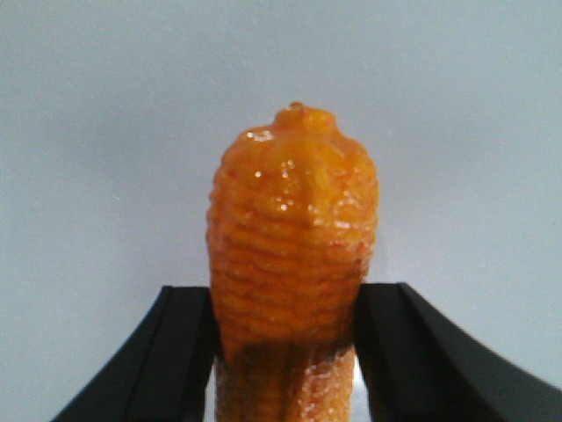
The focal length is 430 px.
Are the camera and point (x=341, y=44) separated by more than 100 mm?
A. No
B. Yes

B. Yes

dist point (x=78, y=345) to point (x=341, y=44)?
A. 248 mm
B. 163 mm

B. 163 mm

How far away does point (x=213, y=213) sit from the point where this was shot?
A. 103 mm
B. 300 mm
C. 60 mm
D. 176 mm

A. 103 mm

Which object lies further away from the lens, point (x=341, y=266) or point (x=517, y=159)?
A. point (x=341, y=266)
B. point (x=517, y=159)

B. point (x=517, y=159)

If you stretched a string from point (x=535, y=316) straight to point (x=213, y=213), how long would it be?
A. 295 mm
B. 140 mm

B. 140 mm

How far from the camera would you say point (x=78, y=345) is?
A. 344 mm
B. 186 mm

B. 186 mm

